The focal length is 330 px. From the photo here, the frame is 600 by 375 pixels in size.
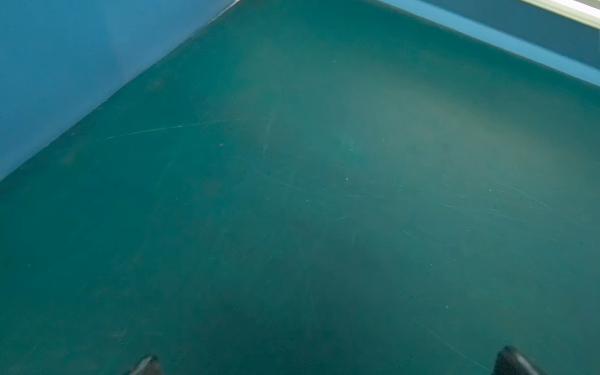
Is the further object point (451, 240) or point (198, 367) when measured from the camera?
point (451, 240)

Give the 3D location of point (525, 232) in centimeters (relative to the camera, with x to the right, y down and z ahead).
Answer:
(15.5, 2.9, 21.2)

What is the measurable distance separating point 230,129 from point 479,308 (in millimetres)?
187

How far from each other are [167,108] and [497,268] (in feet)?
0.778

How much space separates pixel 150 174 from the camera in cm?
20.4

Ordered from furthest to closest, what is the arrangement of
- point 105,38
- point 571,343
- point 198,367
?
point 105,38, point 571,343, point 198,367

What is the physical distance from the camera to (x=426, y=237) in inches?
7.92

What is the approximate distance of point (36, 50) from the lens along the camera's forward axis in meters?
0.235

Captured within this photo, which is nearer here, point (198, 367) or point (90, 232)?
point (198, 367)

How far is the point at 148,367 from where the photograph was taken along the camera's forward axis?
0.091 meters

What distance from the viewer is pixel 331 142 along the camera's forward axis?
23.5 centimetres

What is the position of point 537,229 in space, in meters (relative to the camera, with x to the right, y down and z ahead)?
(0.165, 0.027, 0.215)

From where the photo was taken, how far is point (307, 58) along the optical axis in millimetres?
287

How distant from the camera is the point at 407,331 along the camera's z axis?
169mm

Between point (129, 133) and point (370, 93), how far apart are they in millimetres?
181

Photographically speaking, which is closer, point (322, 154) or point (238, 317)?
point (238, 317)

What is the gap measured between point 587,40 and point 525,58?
0.056 meters

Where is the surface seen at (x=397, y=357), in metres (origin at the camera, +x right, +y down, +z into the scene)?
(0.049, 0.079, 0.162)

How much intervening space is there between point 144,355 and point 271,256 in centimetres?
6.9

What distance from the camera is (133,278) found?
0.559 ft

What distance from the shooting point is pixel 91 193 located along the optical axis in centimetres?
19.4

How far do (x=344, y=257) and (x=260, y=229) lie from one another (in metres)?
0.051

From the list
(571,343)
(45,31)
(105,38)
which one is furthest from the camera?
(105,38)
